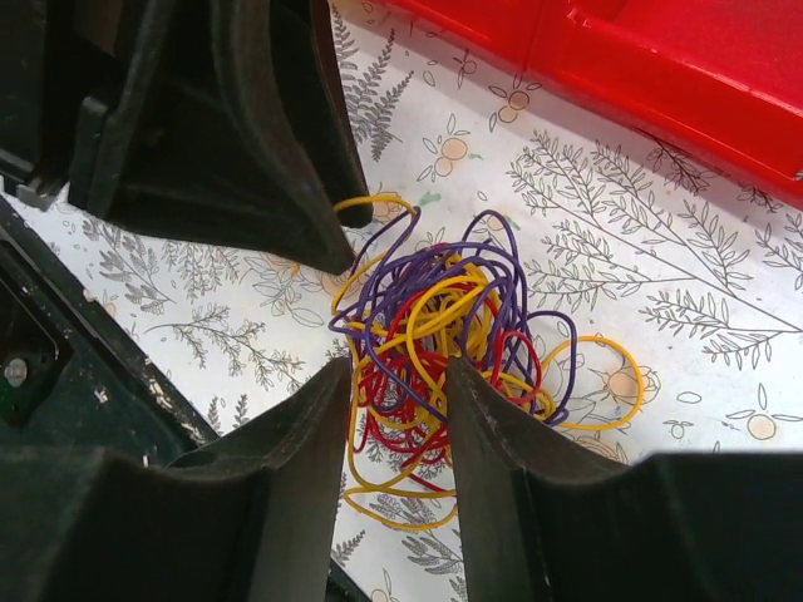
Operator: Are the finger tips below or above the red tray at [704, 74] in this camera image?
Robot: Below
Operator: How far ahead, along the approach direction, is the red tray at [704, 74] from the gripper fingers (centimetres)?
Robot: Approx. 8.2 centimetres
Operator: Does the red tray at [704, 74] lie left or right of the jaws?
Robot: Right
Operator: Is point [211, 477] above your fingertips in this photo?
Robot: No
